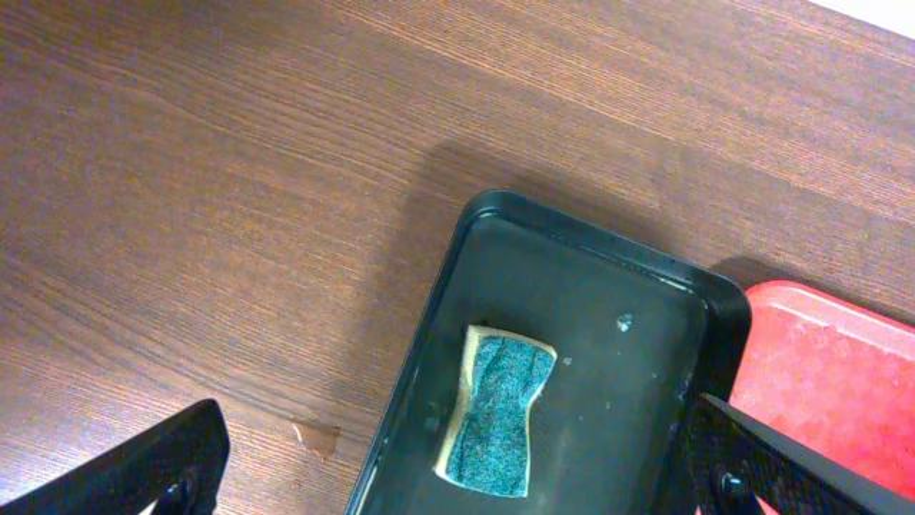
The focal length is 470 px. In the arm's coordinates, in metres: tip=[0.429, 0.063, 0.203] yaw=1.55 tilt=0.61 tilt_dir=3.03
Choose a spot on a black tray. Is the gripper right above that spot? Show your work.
Black tray: pixel (628, 394)
Going straight down, the gripper lands at: (436, 358)
Offset right in the image ~ 0.127 m
Offset up in the image ~ -0.022 m
Image right, in the arm's axes = (cos(yaw), sin(yaw)) = (cos(1.55), sin(1.55)) = (0.021, 1.000)
Image up, in the arm's axes = (-sin(yaw), cos(yaw)) = (-1.000, 0.021)
Move = offset right * image right + offset up * image up = 0.127 * (0.021, 1.000) + (-0.022) * (-1.000, 0.021) = (0.025, 0.127) m
Goal = tip + move = (0.429, 0.063) + (0.025, 0.127) = (0.454, 0.190) m
Distance to move = sqrt(0.025**2 + 0.127**2) = 0.129 m
Lined up (within 0.02 m)? 0.129 >= 0.02, so no
